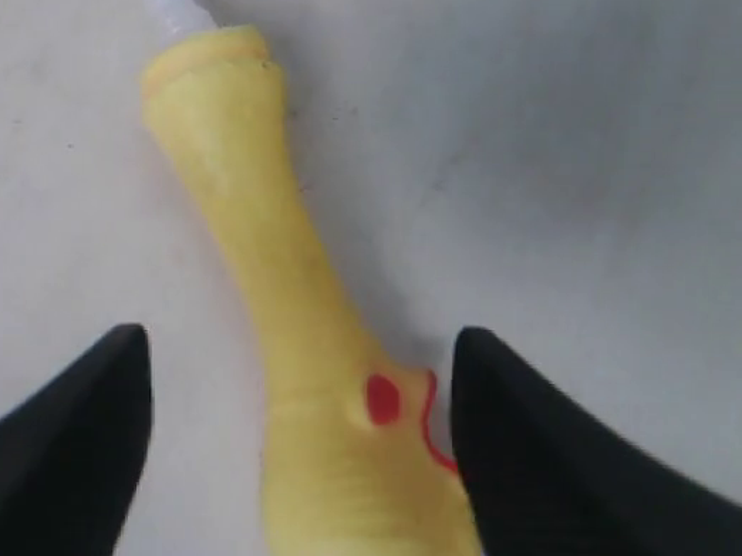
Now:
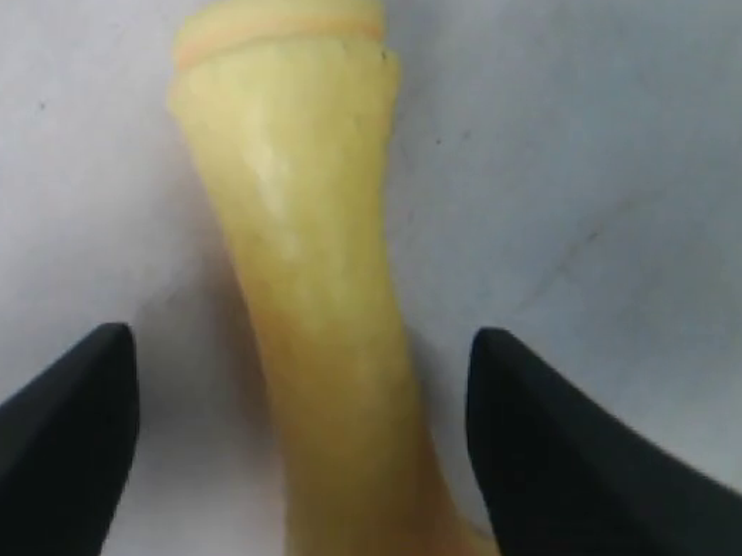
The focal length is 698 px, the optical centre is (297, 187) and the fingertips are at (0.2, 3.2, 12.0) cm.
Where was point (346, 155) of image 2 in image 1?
[250, 127]
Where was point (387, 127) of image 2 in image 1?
[280, 109]
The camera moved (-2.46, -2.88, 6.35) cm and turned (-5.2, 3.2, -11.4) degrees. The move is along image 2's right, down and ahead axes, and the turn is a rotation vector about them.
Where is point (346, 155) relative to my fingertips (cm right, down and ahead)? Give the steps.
Match in image 1: (250, 127)
Lens distortion: small
Corrected for the turn = (250, 127) rotated by (5.2, -3.2, 11.4) degrees = (229, 50)
Shift in x = 229 - 346 = -117 px
Pixels from centre = 229 - 297 = -68 px
Depth = (focal length * move right - pixels from centre * move ahead) / shift = (698 * (-2.46) - (-68) * 6.35) / (-117) = (-1717.08 - (-431.8)) / (-117) = -1285.28 / (-117) = 11.0 cm
Right of the camera = (x - centre x) * depth / focal length = (346 - 297) * 11.0 / 698 = 0.8 cm
Down from the camera = (y - centre y) * depth / focal length = (155 - 187) * 11.0 / 698 = -0.5 cm
From the fingertips = (right, down, depth) - fingertips = (0.8, -0.5, 11.0) - (0.2, 3.2, 12.0) = (0.6, -3.7, -1.0) cm
Between the fingers? no
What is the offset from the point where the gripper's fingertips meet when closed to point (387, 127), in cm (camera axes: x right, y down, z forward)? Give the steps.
Match in image 1: (280, 109)
Lens distortion: small
Corrected for the turn = (280, 109) rotated by (5.2, -3.2, 11.4) degrees = (263, 38)
Shift in x = 263 - 387 = -124 px
Pixels from centre = 263 - 297 = -34 px
Depth = (focal length * move right - pixels from centre * move ahead) / shift = (698 * (-2.46) - (-34) * 6.35) / (-124) = (-1717.08 - (-215.9)) / (-124) = -1501.18 / (-124) = 12.1 cm
Right of the camera = (x - centre x) * depth / focal length = (387 - 297) * 12.1 / 698 = 1.6 cm
Down from the camera = (y - centre y) * depth / focal length = (127 - 187) * 12.1 / 698 = -1.0 cm
From the fingertips = (right, down, depth) - fingertips = (1.6, -1.0, 12.1) - (0.2, 3.2, 12.0) = (1.4, -4.2, 0.1) cm
Between the fingers? no
